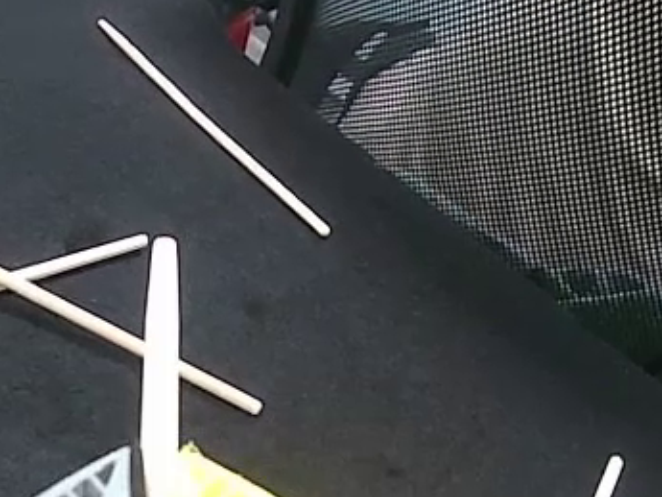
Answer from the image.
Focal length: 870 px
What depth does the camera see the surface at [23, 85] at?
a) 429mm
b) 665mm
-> a) 429mm
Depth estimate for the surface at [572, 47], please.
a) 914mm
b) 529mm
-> b) 529mm
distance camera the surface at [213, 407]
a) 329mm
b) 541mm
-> a) 329mm
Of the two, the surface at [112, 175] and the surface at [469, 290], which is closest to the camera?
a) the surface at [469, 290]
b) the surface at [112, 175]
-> b) the surface at [112, 175]
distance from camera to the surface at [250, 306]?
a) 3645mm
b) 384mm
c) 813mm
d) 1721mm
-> b) 384mm
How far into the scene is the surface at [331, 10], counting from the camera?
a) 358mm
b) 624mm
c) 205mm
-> b) 624mm
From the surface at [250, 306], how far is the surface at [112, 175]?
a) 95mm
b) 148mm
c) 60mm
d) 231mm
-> a) 95mm
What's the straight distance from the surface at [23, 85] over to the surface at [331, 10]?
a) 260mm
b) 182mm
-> a) 260mm
